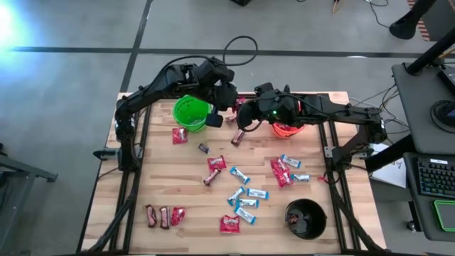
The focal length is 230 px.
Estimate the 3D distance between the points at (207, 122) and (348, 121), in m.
0.402
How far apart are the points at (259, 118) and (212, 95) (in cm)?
15.6
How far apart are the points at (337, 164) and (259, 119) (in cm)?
45.4
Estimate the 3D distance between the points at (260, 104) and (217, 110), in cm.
14.6
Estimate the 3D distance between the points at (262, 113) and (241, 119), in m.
0.070
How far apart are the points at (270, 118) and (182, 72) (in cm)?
27.2
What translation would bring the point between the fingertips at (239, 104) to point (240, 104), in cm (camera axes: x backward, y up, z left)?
1.6, 0.1, -0.4
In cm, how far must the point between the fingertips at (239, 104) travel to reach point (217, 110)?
8.0
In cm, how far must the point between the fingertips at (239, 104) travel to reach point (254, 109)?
9.1
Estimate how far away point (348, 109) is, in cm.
59.5
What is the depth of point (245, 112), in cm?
61.8
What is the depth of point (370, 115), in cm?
60.5
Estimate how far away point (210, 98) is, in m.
0.662
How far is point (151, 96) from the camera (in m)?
0.608
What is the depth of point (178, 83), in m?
0.579
